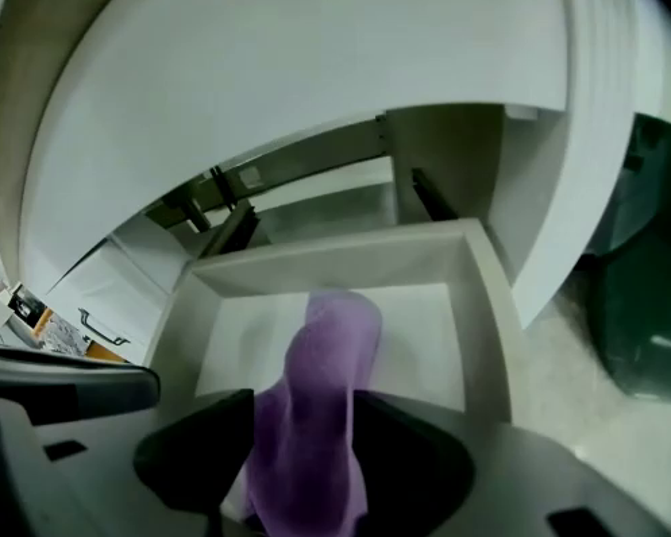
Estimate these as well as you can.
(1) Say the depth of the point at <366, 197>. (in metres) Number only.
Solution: 0.554
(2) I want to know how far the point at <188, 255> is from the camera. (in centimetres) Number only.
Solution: 19.5
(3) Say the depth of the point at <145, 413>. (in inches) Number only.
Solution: 3.8
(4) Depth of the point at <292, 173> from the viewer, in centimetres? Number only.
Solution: 47.7
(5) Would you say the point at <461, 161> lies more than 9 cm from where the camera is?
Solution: Yep
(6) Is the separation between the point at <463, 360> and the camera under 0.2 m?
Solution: Yep
